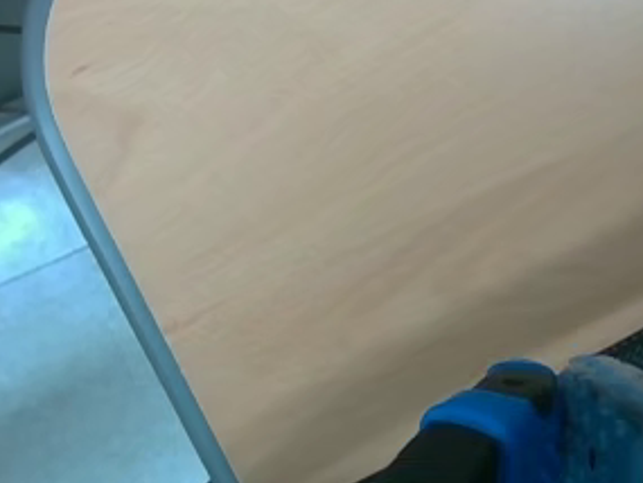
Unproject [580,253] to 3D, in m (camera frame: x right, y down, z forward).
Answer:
(0.078, 0.003, 0.263)

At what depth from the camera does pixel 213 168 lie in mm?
267

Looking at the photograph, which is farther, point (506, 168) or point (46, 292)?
point (46, 292)

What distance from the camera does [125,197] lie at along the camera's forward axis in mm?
270

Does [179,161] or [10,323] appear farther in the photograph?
[10,323]

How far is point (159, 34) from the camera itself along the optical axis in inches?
10.31

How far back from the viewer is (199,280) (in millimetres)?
271

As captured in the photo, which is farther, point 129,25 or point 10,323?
point 10,323

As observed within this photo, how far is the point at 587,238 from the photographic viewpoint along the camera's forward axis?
0.860ft

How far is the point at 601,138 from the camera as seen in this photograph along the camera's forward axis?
0.849 feet

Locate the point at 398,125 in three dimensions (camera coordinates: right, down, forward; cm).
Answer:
(2.3, -3.3, 26.2)

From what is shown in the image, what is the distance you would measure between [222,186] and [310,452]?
0.277ft

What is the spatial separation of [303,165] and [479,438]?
171 mm

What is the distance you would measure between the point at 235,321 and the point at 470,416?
0.171 metres

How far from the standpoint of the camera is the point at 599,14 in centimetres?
25.4

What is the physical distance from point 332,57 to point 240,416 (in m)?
0.109

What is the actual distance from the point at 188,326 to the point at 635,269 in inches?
5.35

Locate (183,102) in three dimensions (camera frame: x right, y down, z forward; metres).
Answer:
(-0.037, -0.038, 0.264)

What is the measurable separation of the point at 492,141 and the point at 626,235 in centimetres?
5.0

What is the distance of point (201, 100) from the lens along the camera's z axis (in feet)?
0.867

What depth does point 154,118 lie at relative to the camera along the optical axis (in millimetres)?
266
